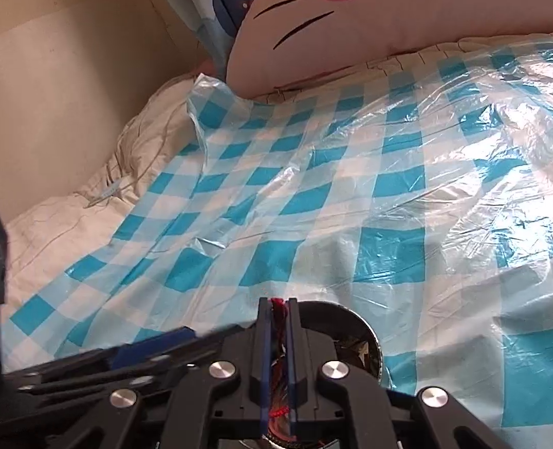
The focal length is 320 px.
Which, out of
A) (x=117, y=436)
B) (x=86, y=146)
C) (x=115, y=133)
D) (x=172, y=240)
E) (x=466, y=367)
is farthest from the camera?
(x=115, y=133)

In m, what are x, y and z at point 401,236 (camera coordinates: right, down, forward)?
(0.103, 0.009, 0.247)

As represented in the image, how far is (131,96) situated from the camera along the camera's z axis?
90.0 centimetres

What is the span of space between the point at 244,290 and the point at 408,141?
28.1cm

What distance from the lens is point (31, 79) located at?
0.606m

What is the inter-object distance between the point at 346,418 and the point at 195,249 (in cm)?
32.5

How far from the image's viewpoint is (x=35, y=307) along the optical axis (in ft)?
1.018

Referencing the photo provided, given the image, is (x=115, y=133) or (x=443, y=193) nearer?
(x=443, y=193)

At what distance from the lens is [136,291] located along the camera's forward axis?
0.330 meters

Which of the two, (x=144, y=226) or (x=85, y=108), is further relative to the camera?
(x=85, y=108)

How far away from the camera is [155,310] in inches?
12.69

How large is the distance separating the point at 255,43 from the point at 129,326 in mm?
713

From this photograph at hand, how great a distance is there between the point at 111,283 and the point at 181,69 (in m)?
1.022

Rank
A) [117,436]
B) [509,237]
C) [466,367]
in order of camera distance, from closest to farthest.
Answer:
[117,436] → [466,367] → [509,237]

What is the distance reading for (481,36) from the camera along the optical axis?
1.610 feet

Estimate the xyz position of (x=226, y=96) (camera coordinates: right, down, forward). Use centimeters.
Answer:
(-11.6, -29.7, 68.8)

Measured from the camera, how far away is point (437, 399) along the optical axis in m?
0.061

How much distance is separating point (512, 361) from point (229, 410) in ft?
0.505

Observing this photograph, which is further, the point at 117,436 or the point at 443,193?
the point at 443,193

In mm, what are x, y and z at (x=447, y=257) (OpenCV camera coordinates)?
(125, 24, 206)

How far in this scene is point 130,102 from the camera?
2.939 feet

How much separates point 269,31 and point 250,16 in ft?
0.293

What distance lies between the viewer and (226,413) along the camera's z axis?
0.065 metres
